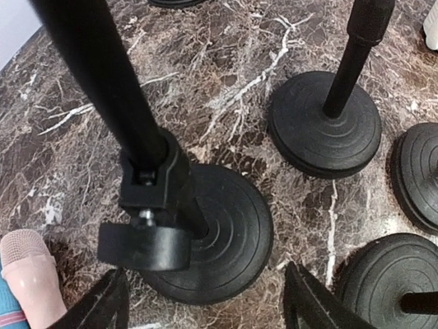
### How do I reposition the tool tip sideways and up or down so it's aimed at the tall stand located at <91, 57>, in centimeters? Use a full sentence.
Pointing the fingers straight at the tall stand located at <91, 57> calls for a shift of 2.1 cm to the left and 8.0 cm up.

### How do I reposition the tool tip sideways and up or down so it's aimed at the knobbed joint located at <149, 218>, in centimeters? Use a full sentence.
Pointing the fingers straight at the knobbed joint located at <149, 218> calls for a shift of 1.7 cm to the left and 3.3 cm up.

